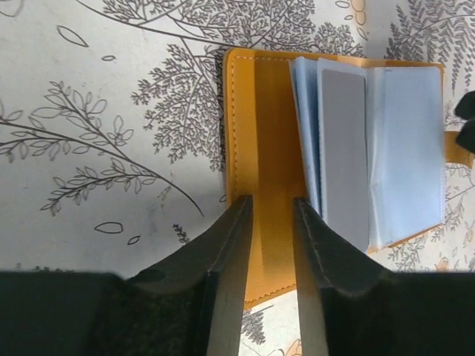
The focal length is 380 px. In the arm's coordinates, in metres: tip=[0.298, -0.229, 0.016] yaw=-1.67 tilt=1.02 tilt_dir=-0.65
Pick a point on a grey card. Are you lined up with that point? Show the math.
Grey card: pixel (345, 193)
Going straight down, the gripper lands at: (261, 200)
Gap right in the picture ≈ 0.040 m
Gap up in the picture ≈ 0.000 m
Picture right, in the arm's axes = (cos(yaw), sin(yaw)) = (cos(-1.67), sin(-1.67)) = (-0.099, -0.995)
Picture up, in the arm's axes = (-sin(yaw), cos(yaw)) = (0.995, -0.099)
Move = gap right × picture right + gap up × picture up = 0.040 × (-0.099, -0.995) + 0.000 × (0.995, -0.099) = (-0.004, -0.040) m
Target = tip + move = (0.298, -0.229) + (-0.004, -0.040) = (0.294, -0.269) m
Length of the move = √((-0.004)² + (-0.040)²) = 0.040 m
Lined up (within 0.02 m)? 0.040 ≥ 0.02, so no
